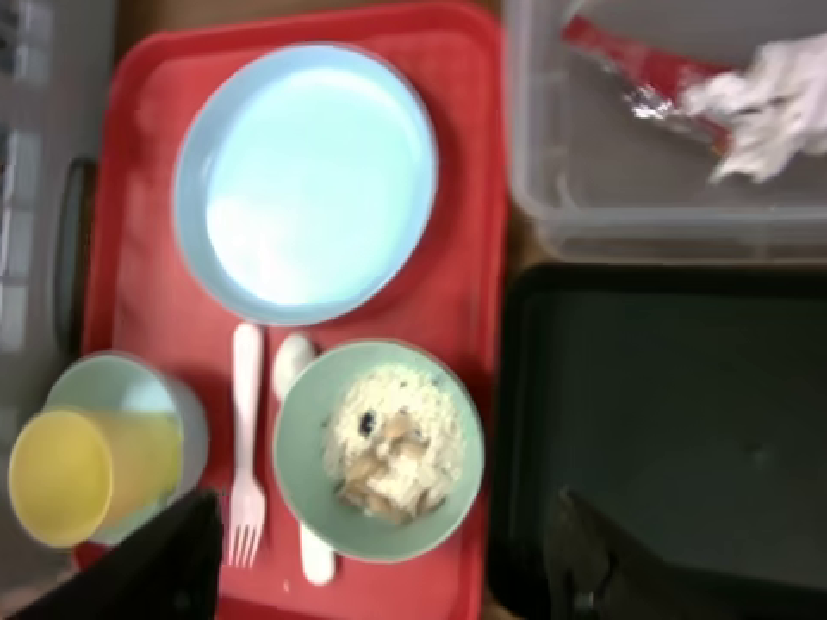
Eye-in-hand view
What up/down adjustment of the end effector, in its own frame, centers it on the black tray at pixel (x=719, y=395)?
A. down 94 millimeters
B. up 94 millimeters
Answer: A.
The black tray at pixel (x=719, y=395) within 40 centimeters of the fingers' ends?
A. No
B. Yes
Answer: B.
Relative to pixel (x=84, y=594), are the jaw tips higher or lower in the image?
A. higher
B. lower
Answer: A.
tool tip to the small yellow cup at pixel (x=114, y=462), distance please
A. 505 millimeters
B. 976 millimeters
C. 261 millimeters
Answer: C.
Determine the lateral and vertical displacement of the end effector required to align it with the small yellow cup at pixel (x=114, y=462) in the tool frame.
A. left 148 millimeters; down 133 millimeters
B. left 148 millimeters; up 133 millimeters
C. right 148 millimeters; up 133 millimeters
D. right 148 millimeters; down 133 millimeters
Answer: A.
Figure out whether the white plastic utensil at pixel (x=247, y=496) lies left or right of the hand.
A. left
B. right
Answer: A.
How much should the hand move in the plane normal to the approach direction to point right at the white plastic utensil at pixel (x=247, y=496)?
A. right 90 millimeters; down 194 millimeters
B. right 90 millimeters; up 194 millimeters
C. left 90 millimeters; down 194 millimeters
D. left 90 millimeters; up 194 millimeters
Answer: C.
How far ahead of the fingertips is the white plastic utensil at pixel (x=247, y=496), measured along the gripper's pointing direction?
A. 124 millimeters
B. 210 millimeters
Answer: B.
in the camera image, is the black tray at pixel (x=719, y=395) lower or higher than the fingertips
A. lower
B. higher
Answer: B.
